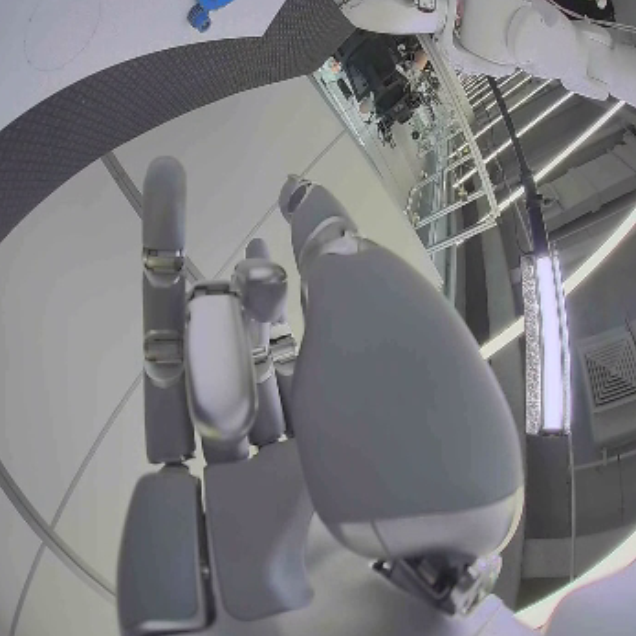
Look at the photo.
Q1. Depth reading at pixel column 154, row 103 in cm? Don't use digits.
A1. twenty-five centimetres

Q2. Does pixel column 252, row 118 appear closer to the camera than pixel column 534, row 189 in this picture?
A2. no

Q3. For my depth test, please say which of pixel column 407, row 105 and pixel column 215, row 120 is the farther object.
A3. pixel column 407, row 105

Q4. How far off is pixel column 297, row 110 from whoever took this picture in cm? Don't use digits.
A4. one hundred twenty-one centimetres

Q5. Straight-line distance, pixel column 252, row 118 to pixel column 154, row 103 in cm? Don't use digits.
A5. one hundred ten centimetres

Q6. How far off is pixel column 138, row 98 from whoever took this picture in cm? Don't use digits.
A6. twenty-two centimetres

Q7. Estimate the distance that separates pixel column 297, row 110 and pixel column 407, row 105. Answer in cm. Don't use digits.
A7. one hundred ten centimetres

